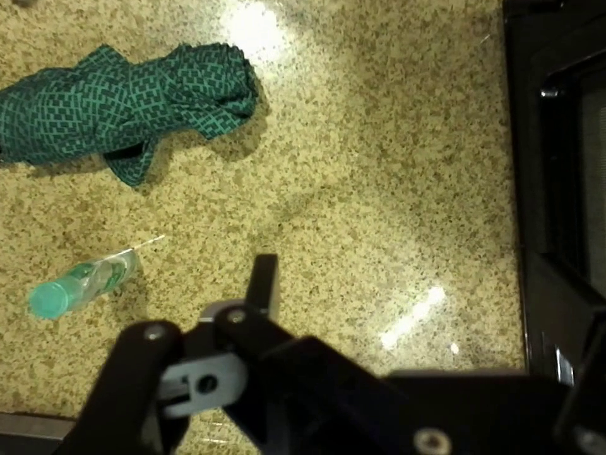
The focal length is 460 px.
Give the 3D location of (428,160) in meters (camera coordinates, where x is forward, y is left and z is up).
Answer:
(0.396, -0.108, 0.058)

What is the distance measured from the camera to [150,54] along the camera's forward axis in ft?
1.30

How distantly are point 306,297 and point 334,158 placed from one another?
12.5 cm

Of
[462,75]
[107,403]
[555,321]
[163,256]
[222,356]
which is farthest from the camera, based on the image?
[163,256]

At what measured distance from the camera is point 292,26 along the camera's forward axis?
38.9cm

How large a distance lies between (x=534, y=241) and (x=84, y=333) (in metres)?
0.40

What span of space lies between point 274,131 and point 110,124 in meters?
0.13

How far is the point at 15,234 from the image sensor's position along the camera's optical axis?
41.9 cm

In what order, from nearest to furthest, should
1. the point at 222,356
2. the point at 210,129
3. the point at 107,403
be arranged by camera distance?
1. the point at 107,403
2. the point at 222,356
3. the point at 210,129

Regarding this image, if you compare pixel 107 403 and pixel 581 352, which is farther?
pixel 581 352

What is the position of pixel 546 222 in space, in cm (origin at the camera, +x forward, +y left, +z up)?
(35.0, -18.8, 0.4)

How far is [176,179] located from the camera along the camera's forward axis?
16.02 inches

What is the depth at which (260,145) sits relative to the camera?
0.40m

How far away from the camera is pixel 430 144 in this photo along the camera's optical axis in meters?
0.39

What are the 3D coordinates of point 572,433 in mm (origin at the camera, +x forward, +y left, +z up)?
(71, -42, -32)

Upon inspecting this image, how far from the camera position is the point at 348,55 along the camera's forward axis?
38.9 cm

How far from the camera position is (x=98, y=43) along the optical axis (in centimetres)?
39.8

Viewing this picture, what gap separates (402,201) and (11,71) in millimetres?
351

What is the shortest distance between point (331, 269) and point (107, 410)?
0.33 meters

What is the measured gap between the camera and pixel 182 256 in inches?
16.30

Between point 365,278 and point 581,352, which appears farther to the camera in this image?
point 365,278

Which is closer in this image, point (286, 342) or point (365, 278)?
point (286, 342)

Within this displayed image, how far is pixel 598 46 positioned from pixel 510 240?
0.18 m
